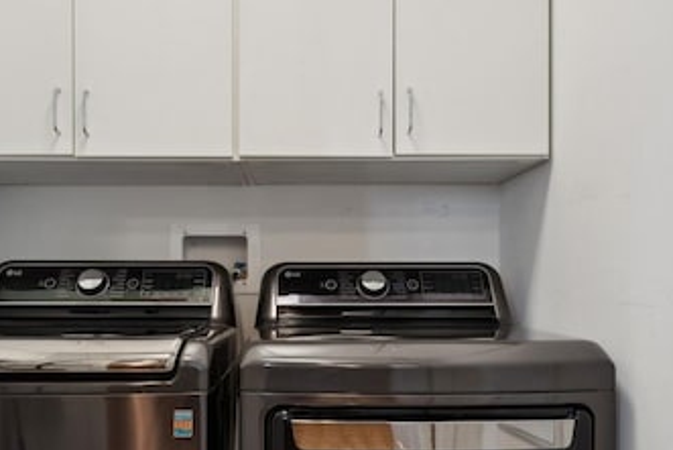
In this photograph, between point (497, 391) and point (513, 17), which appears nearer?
point (497, 391)

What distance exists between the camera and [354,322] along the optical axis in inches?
53.0

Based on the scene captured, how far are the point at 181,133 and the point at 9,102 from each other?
0.38 m

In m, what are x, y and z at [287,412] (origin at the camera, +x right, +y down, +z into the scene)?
(-0.08, 0.32, 0.92)

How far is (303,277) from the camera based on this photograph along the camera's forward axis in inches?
54.9

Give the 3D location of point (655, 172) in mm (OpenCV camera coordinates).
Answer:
(497, -75, 935)

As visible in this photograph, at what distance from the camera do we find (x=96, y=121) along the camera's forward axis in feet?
4.11

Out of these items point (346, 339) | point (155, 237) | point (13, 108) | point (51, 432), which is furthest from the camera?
point (155, 237)

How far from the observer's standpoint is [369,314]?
1.35 metres

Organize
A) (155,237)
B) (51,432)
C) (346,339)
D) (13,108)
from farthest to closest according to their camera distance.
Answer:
(155,237) → (13,108) → (346,339) → (51,432)

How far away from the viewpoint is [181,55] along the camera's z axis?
1277mm

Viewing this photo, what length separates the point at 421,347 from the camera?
970mm

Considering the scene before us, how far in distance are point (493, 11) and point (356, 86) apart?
13.4 inches

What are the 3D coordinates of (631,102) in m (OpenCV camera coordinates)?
(0.49, -0.20, 1.02)

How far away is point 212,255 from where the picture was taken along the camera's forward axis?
5.20ft

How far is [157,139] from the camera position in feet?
4.14

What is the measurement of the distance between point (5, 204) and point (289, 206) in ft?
2.63

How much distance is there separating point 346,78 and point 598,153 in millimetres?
538

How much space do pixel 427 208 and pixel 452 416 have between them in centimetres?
78

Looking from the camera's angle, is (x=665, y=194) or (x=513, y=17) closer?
(x=665, y=194)

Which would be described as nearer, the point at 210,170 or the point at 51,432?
the point at 51,432

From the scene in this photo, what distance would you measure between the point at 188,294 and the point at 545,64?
38.4 inches

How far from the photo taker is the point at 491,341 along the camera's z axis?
102 centimetres
